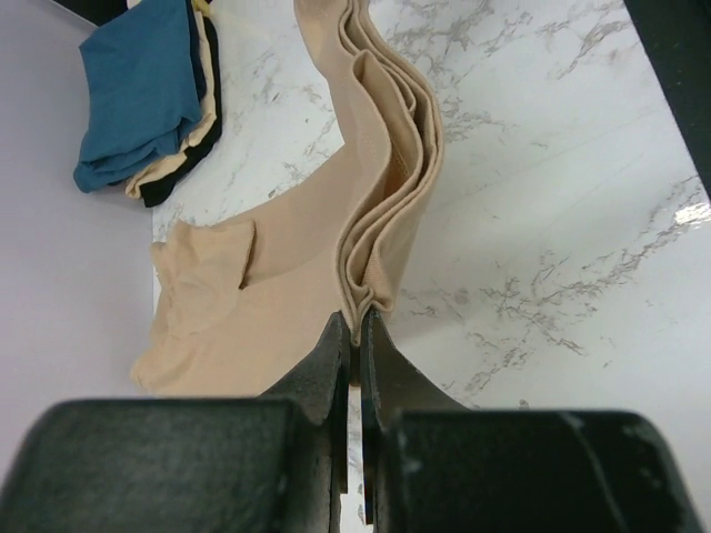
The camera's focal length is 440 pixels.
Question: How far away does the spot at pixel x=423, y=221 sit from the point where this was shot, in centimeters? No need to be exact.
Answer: 38 centimeters

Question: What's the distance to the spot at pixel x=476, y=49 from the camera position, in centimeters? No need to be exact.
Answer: 37 centimeters

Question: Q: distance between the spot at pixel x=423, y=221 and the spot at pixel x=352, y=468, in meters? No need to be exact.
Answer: 0.29 meters

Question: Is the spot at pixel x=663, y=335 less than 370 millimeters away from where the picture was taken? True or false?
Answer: true

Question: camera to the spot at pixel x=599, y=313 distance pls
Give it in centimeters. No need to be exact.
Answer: 28 centimeters

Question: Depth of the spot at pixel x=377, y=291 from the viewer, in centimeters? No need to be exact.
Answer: 15 centimeters

